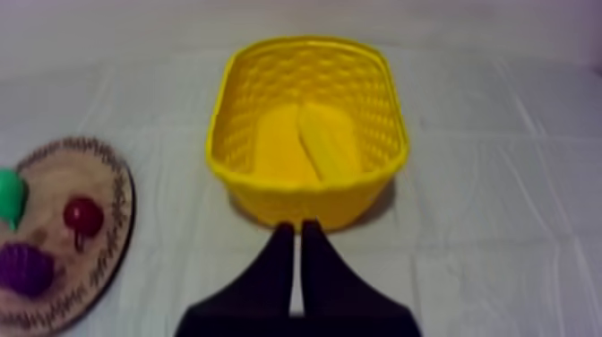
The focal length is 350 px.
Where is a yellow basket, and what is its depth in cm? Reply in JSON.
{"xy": [305, 196], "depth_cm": 28.0}
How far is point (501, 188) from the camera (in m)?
0.393
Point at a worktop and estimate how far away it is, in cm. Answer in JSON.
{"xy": [502, 179], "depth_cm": 40.2}
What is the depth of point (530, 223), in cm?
36.2
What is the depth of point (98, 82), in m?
0.528
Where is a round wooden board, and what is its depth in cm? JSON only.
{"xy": [49, 179], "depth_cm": 40.0}
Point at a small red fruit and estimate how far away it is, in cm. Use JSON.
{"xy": [82, 216], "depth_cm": 32.9}
